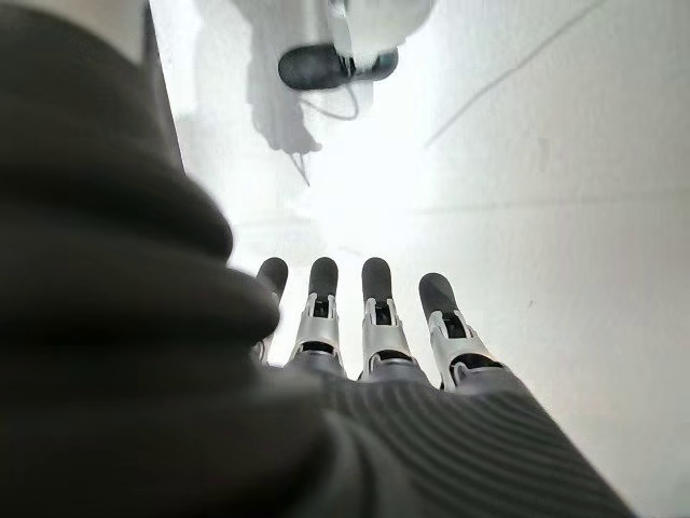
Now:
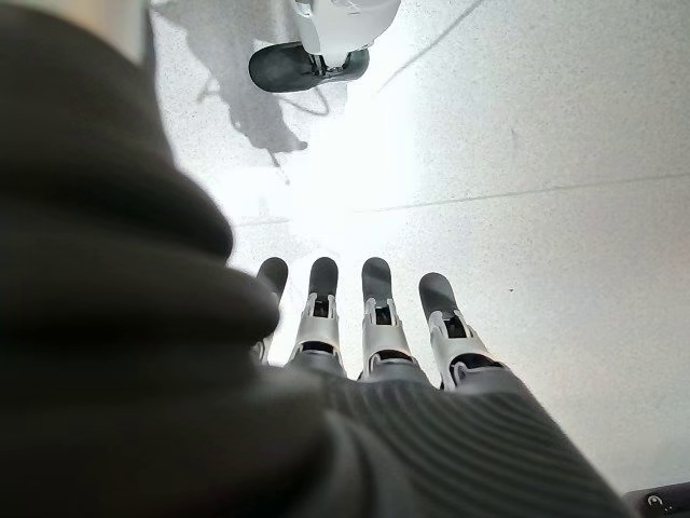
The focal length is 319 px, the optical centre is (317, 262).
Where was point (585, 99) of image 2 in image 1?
[617, 110]
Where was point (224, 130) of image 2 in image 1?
[250, 127]
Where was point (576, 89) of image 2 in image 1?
[607, 98]
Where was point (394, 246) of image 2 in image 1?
[411, 253]
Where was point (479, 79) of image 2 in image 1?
[507, 85]
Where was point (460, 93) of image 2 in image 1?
[488, 98]
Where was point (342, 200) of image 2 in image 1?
[362, 201]
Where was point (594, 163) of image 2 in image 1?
[624, 175]
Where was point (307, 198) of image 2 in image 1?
[327, 197]
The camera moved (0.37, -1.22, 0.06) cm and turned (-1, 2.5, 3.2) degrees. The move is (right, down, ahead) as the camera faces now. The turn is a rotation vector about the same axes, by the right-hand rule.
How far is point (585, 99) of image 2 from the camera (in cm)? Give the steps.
In image 1: (617, 110)
Lens distortion: small
Without the rotation = (617, 110) rotated by (1, -2.5, -3.2) degrees = (586, 93)
Parallax in y = 93 - 99 = -6 px, too small to triangulate
Depth by eye ≈ 49.0 cm
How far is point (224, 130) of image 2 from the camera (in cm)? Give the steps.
In image 1: (250, 127)
Lens distortion: small
Without the rotation = (250, 127) rotated by (1, -2.5, -3.2) degrees = (227, 123)
Parallax in y = 123 - 130 = -7 px, too small to triangulate
Depth by eye ≈ 55.0 cm
